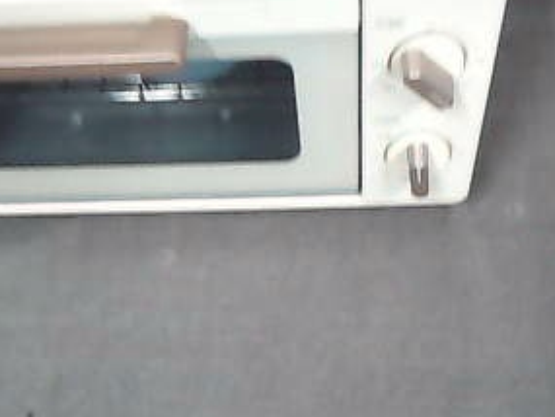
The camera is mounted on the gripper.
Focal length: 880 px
1. Copying the photo's arrangement of the knob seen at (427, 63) and the handle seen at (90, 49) onto a shelf, which side would the handle occupy, left or right?
Left
2. Would a gripper entering from the right border of the photo reach the handle sooner than one entering from the left border?
No
3. Which side of the knob would you tap to send it toward the middle of the picture, left or right?
Right
